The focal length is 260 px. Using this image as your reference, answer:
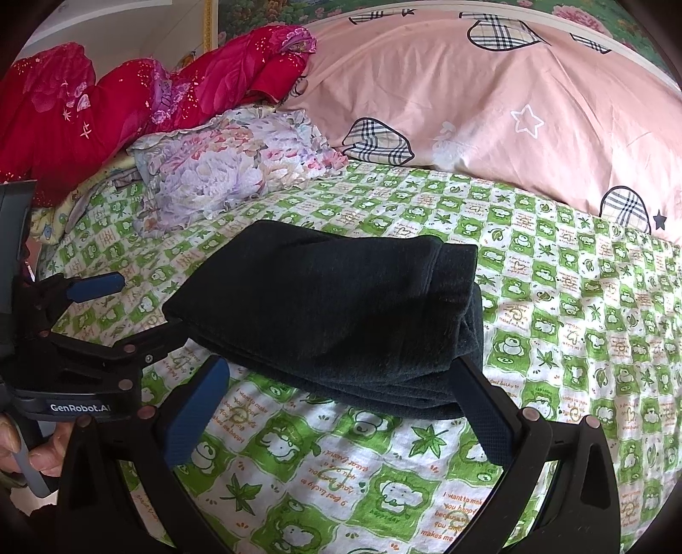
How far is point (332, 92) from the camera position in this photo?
0.44m

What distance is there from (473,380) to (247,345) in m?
0.13

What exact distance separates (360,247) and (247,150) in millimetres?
381

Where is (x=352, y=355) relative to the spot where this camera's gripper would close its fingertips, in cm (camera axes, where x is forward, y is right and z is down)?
(1.3, 0.6, 0.2)

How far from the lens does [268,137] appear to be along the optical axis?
17.85 inches

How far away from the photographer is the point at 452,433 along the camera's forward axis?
13.8 centimetres

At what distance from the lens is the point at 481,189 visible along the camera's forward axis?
1.160 feet

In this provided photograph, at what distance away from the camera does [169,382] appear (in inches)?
6.61

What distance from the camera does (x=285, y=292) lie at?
0.580 ft

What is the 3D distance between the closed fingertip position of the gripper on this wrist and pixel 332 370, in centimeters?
1.7

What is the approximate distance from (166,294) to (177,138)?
0.32 m

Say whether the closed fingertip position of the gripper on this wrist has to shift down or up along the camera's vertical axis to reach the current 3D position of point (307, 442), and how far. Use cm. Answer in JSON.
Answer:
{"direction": "down", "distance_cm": 5.9}

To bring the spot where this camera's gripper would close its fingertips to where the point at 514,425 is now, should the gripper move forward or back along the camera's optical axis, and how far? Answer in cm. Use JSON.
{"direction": "back", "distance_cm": 7.0}

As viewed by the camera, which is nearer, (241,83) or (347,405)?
(347,405)

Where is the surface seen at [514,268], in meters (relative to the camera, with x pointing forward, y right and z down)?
(0.257, 0.202, -0.019)

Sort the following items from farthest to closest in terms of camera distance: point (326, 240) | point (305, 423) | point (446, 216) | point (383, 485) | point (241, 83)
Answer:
point (241, 83) > point (446, 216) > point (326, 240) > point (305, 423) > point (383, 485)

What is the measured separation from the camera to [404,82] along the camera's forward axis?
1.185 feet

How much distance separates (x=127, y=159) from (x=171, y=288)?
32.2 centimetres

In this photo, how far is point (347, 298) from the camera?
0.17m

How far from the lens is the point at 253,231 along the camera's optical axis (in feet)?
0.78

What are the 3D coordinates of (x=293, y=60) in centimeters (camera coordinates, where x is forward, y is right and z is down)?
(41.6, -9.9, -48.9)

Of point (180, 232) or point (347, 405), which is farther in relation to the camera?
point (180, 232)

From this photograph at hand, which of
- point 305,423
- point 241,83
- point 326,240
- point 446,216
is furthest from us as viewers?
point 241,83

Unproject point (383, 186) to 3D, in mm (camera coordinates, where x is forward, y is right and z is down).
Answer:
(412, 74, -163)

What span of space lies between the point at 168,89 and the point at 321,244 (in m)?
0.49

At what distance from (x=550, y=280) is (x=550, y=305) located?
47 mm

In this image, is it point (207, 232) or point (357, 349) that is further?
point (207, 232)
